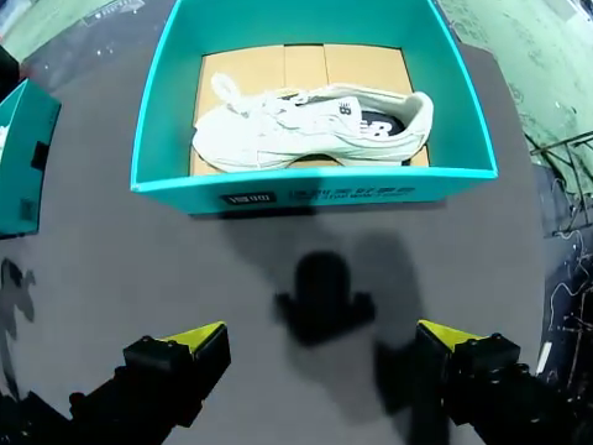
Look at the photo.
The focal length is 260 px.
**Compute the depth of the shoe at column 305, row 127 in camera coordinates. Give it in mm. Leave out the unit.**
252

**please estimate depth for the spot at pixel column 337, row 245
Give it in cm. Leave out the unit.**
34.2

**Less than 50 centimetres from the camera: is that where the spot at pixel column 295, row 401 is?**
yes

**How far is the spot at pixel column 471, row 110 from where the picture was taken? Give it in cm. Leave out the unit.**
23.0

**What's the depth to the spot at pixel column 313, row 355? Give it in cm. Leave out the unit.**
32.4

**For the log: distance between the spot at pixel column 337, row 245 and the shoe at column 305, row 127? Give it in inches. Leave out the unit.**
6.3

